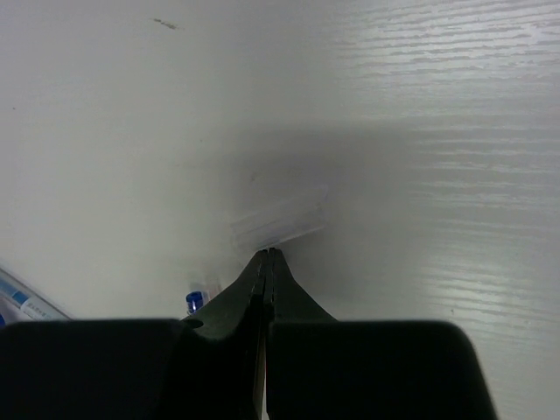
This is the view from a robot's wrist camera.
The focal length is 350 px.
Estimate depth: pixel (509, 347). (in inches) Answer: Close to 5.3 in.
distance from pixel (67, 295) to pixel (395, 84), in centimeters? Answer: Looks like 19.4 cm.
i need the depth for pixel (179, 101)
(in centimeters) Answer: Maybe 14.3 cm.
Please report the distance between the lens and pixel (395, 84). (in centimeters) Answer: Maybe 12.1 cm.
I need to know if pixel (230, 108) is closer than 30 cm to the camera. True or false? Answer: true
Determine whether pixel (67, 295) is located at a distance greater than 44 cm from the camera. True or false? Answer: false
